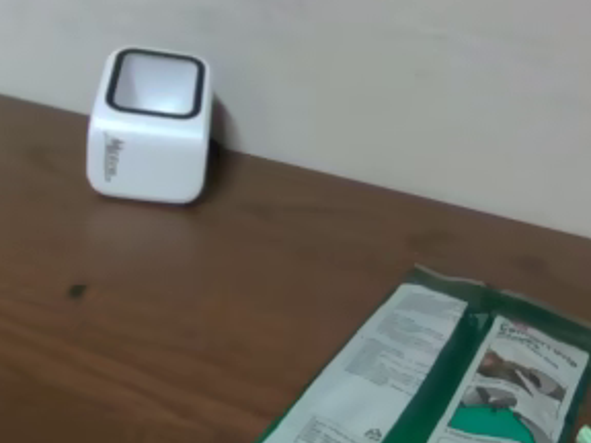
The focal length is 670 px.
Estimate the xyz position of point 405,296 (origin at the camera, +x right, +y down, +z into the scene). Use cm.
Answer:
(7.4, 5.0, 44.4)

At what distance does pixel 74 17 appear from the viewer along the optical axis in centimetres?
62.5

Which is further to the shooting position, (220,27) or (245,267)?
(220,27)

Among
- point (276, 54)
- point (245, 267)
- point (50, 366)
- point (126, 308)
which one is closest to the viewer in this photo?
point (50, 366)

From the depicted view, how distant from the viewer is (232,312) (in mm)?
412

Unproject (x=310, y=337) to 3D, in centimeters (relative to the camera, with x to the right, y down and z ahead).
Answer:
(1.0, 7.1, 40.3)

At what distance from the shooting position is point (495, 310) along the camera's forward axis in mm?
429

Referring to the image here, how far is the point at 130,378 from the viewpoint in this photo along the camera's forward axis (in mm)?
347

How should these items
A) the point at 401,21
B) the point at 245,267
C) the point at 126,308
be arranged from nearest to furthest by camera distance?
1. the point at 126,308
2. the point at 245,267
3. the point at 401,21

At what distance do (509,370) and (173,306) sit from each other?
201 millimetres

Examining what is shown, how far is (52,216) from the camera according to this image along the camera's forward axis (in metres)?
0.481

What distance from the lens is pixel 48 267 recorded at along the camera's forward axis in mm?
423

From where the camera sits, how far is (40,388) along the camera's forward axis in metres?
0.330

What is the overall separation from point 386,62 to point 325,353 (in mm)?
288

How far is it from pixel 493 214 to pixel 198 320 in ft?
1.066

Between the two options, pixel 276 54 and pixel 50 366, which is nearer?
pixel 50 366

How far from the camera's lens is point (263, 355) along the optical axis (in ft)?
1.247

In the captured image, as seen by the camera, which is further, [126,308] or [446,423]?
[126,308]

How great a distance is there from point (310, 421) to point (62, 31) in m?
0.470

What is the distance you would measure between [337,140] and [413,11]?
13.0 cm

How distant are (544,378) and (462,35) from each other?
0.304 meters

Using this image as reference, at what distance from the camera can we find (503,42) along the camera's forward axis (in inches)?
21.46

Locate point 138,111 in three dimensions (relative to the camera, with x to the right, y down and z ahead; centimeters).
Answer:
(-11.7, -8.2, 50.7)
